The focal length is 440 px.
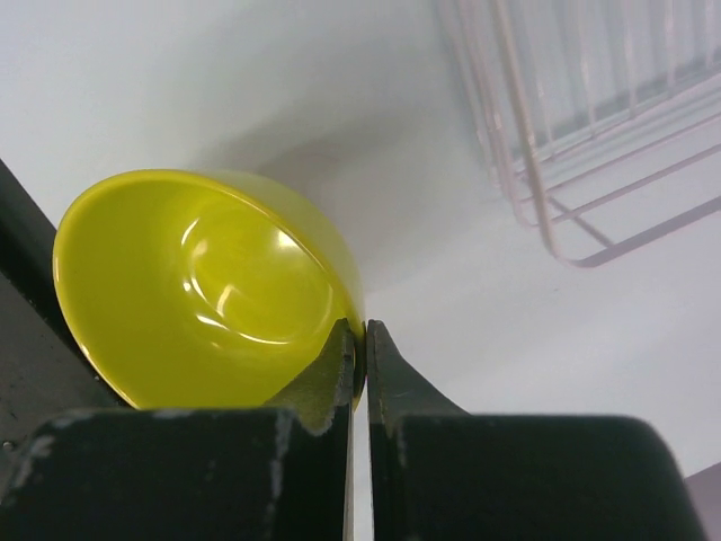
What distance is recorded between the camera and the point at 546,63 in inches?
10.69

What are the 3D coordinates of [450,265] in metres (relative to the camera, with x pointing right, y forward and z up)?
(0.060, 0.315, 0.006)

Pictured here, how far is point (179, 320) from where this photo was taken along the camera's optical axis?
186 mm

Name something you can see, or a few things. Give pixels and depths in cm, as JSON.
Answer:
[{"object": "bowl", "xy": [208, 287], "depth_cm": 19.0}]

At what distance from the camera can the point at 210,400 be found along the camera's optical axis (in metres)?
0.180

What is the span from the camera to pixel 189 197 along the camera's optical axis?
0.562ft

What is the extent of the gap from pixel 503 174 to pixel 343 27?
0.136 meters

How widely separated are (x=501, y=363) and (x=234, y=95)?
27.5 cm

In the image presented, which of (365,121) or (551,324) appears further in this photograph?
(551,324)

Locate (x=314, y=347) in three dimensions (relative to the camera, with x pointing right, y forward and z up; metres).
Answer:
(-0.022, 0.190, -0.032)

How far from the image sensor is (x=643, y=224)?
0.327 m

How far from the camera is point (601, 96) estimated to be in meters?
0.285

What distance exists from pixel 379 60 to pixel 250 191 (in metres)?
0.172

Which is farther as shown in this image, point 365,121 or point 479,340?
point 479,340

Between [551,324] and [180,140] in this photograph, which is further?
[551,324]

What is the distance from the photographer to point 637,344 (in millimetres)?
371

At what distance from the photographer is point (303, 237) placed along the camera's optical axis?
0.399 feet

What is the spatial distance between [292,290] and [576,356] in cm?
28.0
